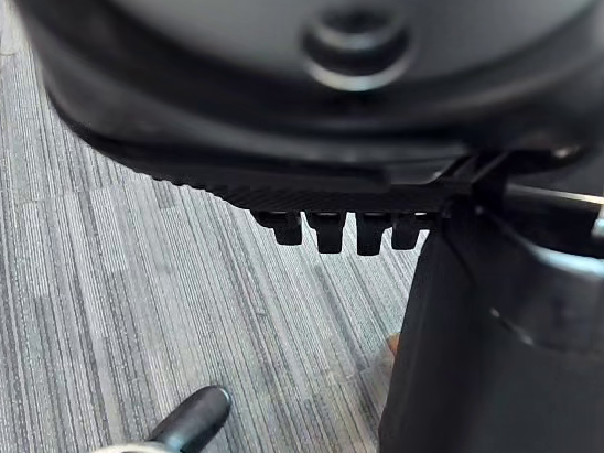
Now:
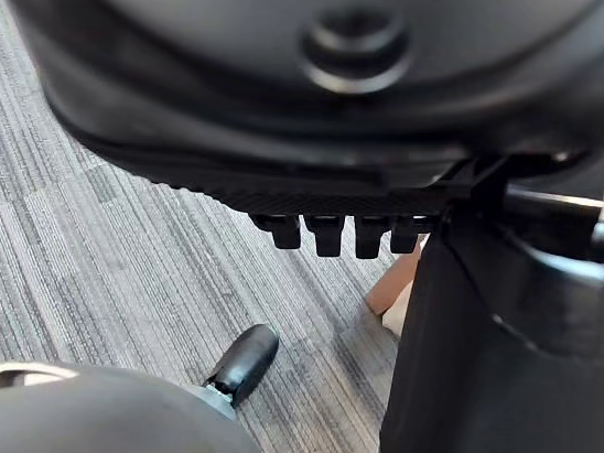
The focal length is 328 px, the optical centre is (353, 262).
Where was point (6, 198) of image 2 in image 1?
[72, 189]
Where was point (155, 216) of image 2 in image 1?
[207, 229]
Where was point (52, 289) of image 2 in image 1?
[99, 281]
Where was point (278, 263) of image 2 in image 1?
[313, 293]
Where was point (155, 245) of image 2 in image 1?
[203, 256]
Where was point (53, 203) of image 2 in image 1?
[116, 202]
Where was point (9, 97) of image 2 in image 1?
hidden
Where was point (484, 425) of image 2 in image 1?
on the gripper
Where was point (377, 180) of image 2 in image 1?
on the gripper
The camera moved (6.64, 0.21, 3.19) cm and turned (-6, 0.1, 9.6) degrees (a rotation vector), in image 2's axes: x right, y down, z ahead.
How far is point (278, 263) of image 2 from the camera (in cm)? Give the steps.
Match in image 1: (313, 293)
Lens distortion: small
With the camera's turn undone = (313, 293) rotated by (6, -0.1, -9.6) degrees = (315, 265)
Shift in x = 315 − 278 = 37 px
Pixels from centre = 315 − 353 = -38 px
Depth = (focal length × move right − pixels from centre × move ahead) ÷ shift = (328 × 6.64 − (-38) × 3.19) ÷ 37 = (2177.92 − (-121.22)) ÷ 37 = 2299.14 ÷ 37 = 62.1 cm
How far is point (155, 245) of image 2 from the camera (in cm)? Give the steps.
Match in image 1: (203, 256)
Lens distortion: small
With the camera's turn undone = (203, 256) rotated by (6, -0.1, -9.6) degrees = (200, 247)
Shift in x = 200 − 155 = 45 px
Pixels from centre = 200 − 353 = -153 px
Depth = (focal length × move right − pixels from centre × move ahead) ÷ shift = (328 × 6.64 − (-153) × 3.19) ÷ 45 = (2177.92 − (-488.07)) ÷ 45 = 2665.99 ÷ 45 = 59.2 cm
